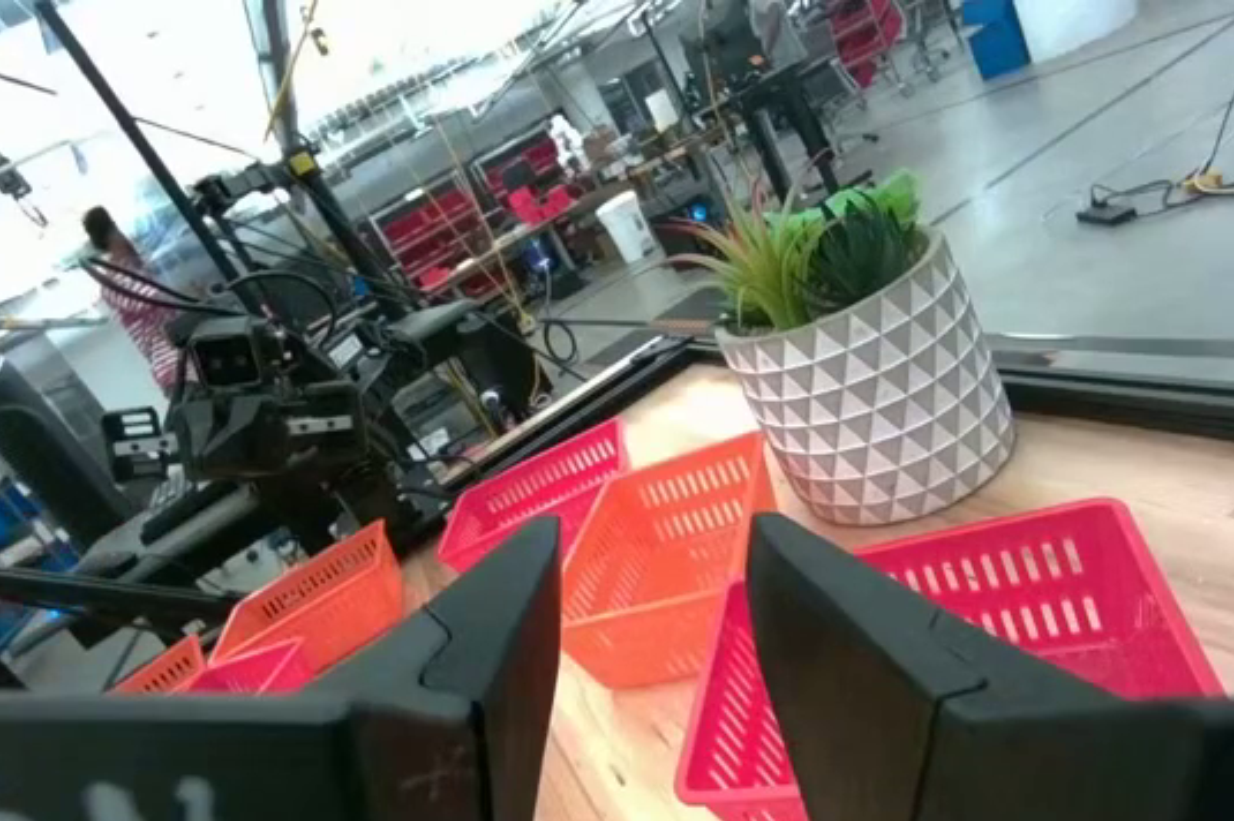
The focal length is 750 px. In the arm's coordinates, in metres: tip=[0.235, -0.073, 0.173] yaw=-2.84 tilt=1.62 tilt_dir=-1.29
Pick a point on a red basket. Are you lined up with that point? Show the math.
Red basket: pixel (1046, 575)
Where the gripper would land if lowered straight down: below the image
Error right in the image ≈ 0.101 m
Error up in the image ≈ 0.148 m
Image right, in the arm's axes = (cos(yaw), sin(yaw)) = (cos(-2.84), sin(-2.84)) = (-0.955, -0.297)
Image up, in the arm's axes = (-sin(yaw), cos(yaw)) = (0.297, -0.955)
Move = error right * image right + error up * image up = 0.101 * (-0.955, -0.297) + 0.148 * (0.297, -0.955) = (-0.052, -0.171) m
New position = tip + move = (0.235, -0.073) + (-0.052, -0.171) = (0.183, -0.244) m
Length of the move = sqrt((-0.052)^2 + (-0.171)^2) = 0.179 m
Lined up (within 0.02 m)? 0.179 >= 0.02, so no
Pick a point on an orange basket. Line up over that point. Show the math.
Orange basket: pixel (656, 563)
Where the gripper would land if lowered straight down: below the image
Error right in the image ≈ -0.054 m
Error up in the image ≈ 0.333 m
Image right, in the arm's axes = (cos(yaw), sin(yaw)) = (cos(-2.84), sin(-2.84)) = (-0.955, -0.297)
Image up, in the arm's axes = (-sin(yaw), cos(yaw)) = (0.297, -0.955)
Move = error right * image right + error up * image up = -0.054 * (-0.955, -0.297) + 0.333 * (0.297, -0.955) = (0.150, -0.302) m
New position = tip + move = (0.235, -0.073) + (0.150, -0.302) = (0.385, -0.375) m
Length of the move = sqrt(0.150^2 + (-0.302)^2) = 0.337 m
Lined up before the move (within 0.02 m)? 0.337 >= 0.02, so no
